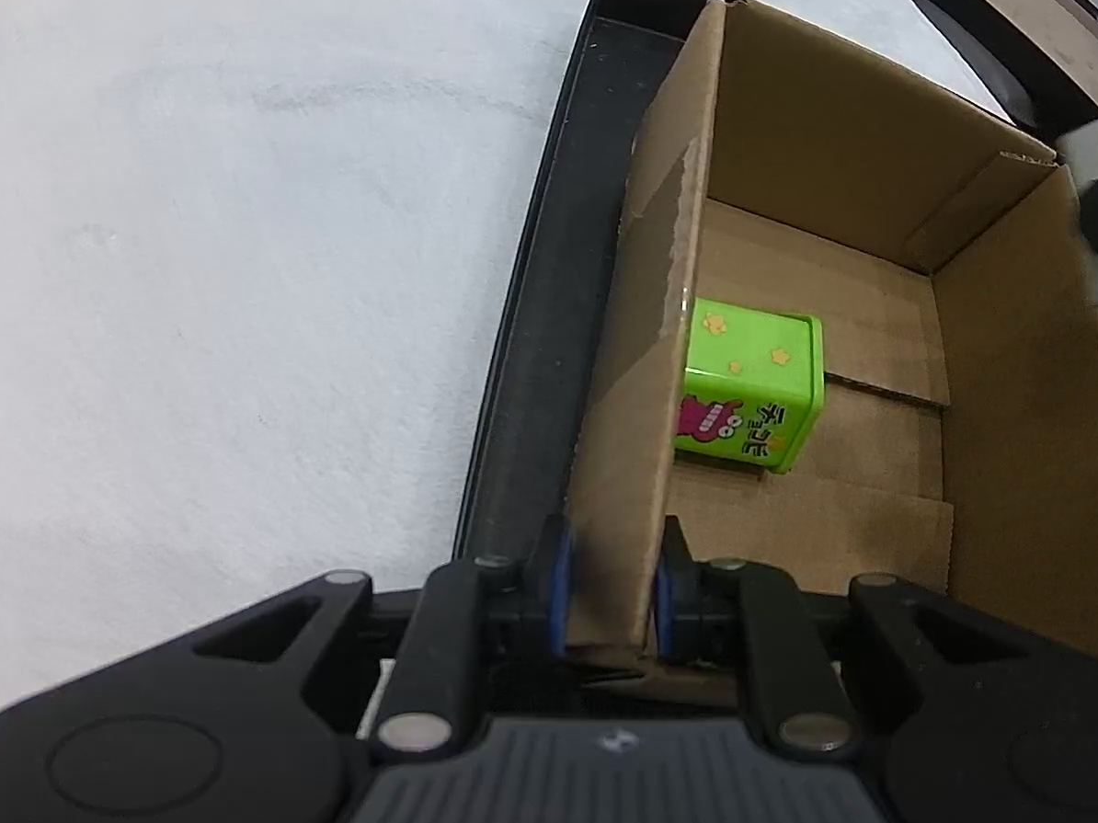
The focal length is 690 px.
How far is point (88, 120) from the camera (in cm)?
22.1
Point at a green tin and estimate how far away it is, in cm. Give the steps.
Position in the image: (749, 390)
Edges: (740, 463), (765, 313)
Size in pixels = sqrt((765 - 740)^2 + (463 - 313)^2) = 152 px
True size ≈ 4.6 cm
Distance = focal length * true size / size in pixels = 690 * 4.6 / 152 = 20.9 cm
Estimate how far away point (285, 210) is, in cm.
23.2
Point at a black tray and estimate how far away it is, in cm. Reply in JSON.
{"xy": [523, 270], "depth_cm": 23.1}
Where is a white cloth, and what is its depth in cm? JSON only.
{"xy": [211, 169], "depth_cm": 22.9}
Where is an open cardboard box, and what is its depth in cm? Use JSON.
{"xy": [1029, 399], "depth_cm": 20.8}
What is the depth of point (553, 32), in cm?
30.9
